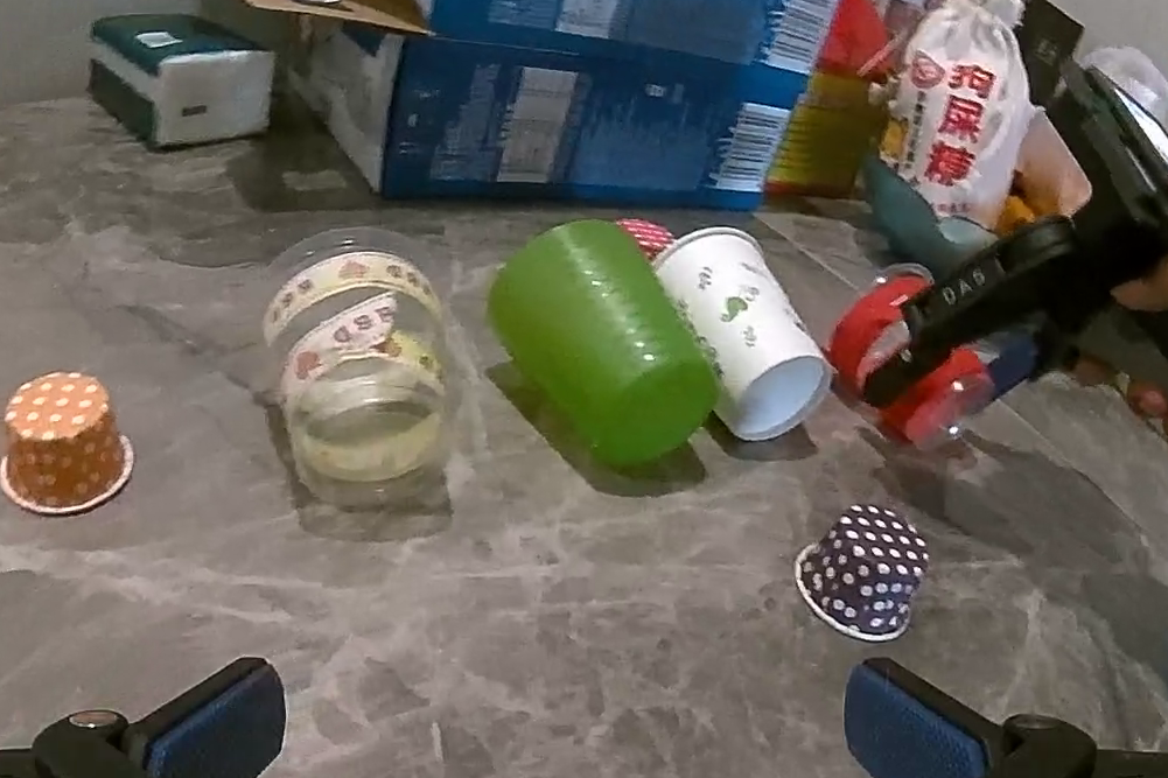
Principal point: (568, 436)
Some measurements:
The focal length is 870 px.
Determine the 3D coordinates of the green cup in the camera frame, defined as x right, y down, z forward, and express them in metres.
0.008, -0.055, 0.321

